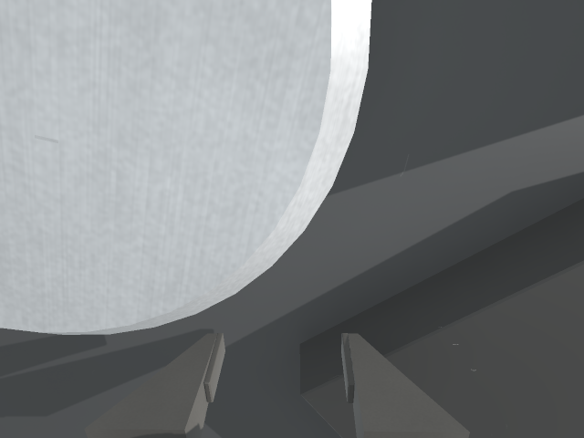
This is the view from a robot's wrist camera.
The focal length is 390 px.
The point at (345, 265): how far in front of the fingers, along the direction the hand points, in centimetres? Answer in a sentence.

The gripper's remaining advance to be level with the point at (345, 265) is 2.7cm.

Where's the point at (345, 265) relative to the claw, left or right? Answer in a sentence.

In the photo, the point at (345, 265) is found to the right of the gripper.

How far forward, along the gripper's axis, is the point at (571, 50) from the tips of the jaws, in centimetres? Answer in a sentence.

To be level with the point at (571, 50), the gripper must still advance 2.8cm.

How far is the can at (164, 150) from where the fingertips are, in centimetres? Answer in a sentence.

The gap between the jaw tips and the can at (164, 150) is about 13.3cm.

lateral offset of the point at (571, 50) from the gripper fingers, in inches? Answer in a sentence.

The TCP must translate sideways to align with the point at (571, 50), by 3.9in right.

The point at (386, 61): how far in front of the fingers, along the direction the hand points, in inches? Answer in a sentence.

The fingertips would draw level with the point at (386, 61) after a forward move of 1.1in.

